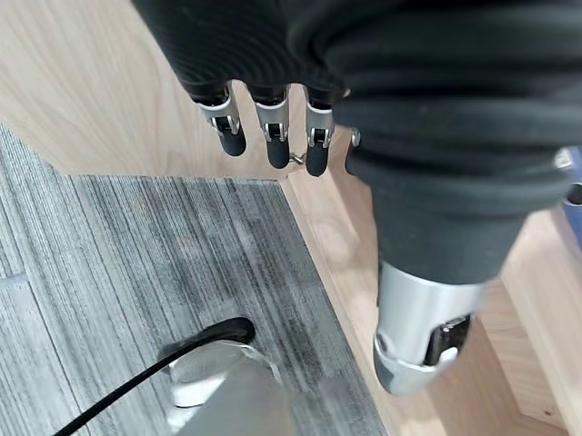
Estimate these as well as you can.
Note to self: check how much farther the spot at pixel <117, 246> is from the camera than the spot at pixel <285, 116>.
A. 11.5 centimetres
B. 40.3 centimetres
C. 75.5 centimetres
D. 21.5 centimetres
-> B
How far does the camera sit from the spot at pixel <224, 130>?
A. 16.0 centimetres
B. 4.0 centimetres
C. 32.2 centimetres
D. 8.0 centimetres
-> A
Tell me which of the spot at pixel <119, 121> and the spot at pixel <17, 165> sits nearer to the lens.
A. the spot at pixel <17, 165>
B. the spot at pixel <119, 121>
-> B
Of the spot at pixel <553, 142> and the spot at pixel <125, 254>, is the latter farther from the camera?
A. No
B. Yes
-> B
